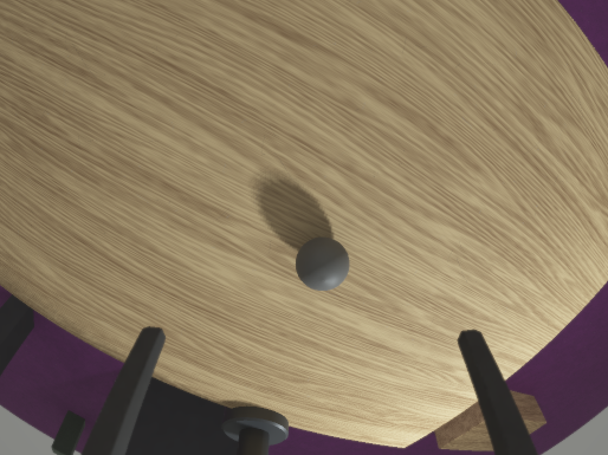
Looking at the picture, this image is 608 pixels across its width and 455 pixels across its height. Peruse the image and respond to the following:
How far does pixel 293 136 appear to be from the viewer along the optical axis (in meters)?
0.22

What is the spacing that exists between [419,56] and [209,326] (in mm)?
293

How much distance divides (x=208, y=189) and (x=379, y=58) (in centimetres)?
15.0

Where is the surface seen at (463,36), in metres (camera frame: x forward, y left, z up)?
(0.179, -0.106, 0.127)

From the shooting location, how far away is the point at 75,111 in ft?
0.67

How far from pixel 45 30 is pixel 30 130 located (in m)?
0.09

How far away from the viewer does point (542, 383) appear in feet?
5.88

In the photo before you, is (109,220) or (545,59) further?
(109,220)

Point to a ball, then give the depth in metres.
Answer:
(322, 264), 0.225 metres

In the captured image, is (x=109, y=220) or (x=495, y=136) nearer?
(x=495, y=136)

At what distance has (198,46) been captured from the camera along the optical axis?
187 mm

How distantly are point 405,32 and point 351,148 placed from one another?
0.285 feet

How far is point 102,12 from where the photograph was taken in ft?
0.56

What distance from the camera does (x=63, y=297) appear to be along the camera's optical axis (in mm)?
302

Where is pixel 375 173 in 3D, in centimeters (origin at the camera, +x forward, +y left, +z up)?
(23.0, -5.1, 3.8)

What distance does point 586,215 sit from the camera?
245 millimetres

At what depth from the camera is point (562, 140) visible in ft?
0.69
